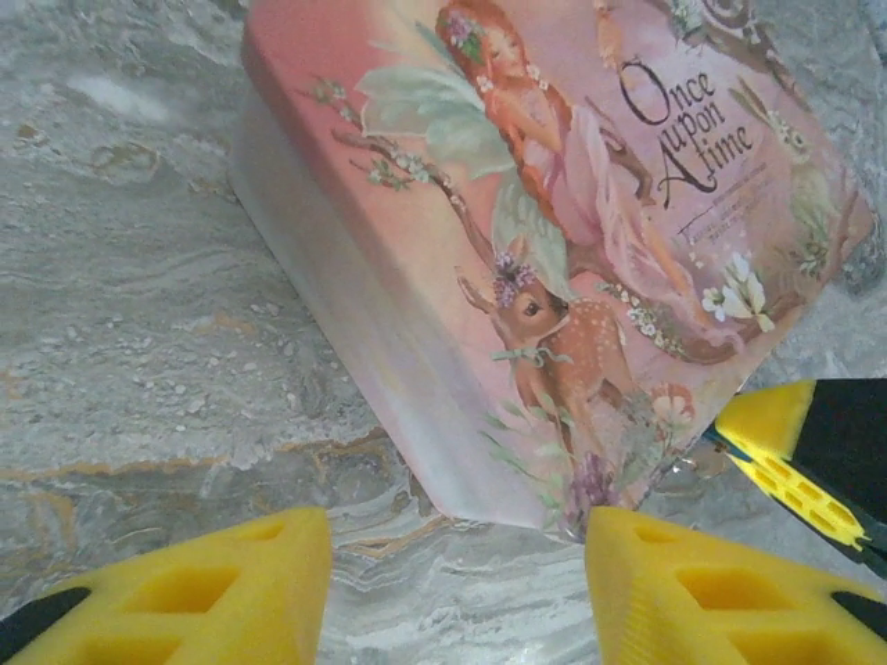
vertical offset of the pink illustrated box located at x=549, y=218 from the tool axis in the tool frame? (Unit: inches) It's 1.2 inches up in the gripper's frame.
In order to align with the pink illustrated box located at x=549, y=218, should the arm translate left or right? Confirmed: right.
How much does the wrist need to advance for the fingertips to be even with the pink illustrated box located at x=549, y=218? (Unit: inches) That'd be 4.0 inches.
